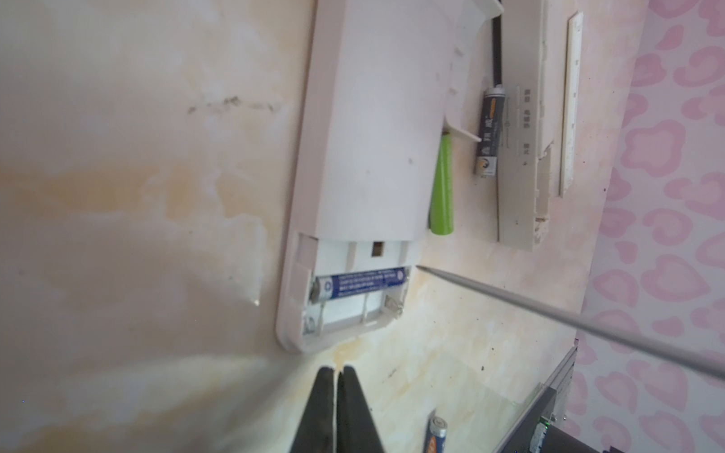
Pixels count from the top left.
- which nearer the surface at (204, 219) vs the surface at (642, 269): surface at (204, 219)
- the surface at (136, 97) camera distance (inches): 2
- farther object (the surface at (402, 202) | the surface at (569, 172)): surface at (569, 172)
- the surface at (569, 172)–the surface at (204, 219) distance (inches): 14
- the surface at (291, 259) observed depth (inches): 3
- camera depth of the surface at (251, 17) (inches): 3
